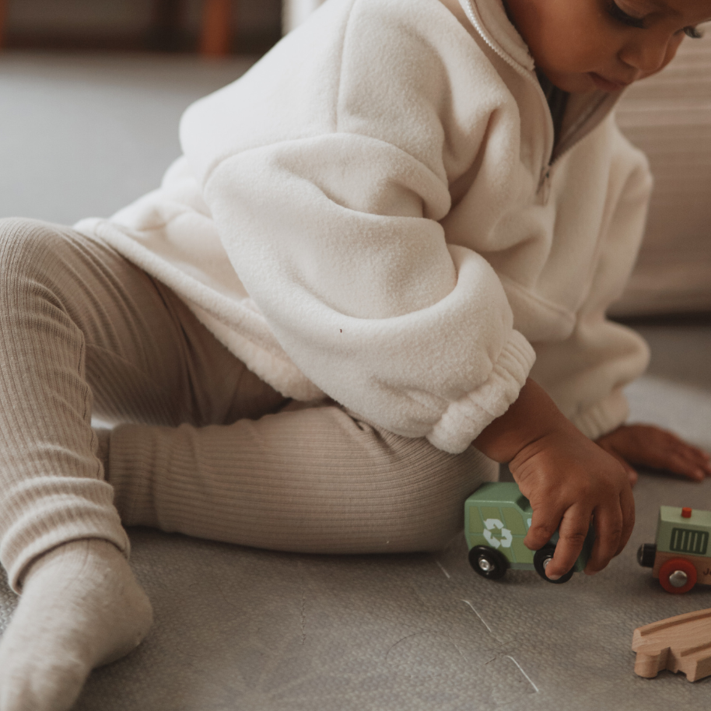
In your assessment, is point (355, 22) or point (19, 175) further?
point (19, 175)

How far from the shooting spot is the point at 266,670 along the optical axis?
49cm

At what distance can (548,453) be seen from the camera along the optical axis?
56 centimetres

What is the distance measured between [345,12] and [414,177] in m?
0.12

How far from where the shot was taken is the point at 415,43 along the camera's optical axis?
601 mm

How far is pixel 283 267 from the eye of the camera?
58 centimetres

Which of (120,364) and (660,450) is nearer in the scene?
(120,364)

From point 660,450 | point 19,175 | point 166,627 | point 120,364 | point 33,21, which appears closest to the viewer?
point 166,627

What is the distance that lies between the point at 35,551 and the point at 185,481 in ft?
0.44

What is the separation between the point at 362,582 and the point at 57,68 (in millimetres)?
1766

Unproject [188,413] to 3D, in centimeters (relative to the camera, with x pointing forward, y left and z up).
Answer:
(69, 12, -4)

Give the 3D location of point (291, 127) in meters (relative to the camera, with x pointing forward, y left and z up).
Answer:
(0.60, 0.04, 0.14)

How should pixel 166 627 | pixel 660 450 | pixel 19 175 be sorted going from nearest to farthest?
pixel 166 627 < pixel 660 450 < pixel 19 175

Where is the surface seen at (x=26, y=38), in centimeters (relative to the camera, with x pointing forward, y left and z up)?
(240, 80, 77)

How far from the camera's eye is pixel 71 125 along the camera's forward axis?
1.61 metres

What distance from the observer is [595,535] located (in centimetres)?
56

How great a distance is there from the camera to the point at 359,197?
573mm

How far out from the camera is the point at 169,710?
1.49ft

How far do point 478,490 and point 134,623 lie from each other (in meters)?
0.23

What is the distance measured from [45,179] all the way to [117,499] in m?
0.83

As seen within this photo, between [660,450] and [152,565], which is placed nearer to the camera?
[152,565]

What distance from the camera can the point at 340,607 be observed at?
55 centimetres

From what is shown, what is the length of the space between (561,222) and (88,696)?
45 centimetres
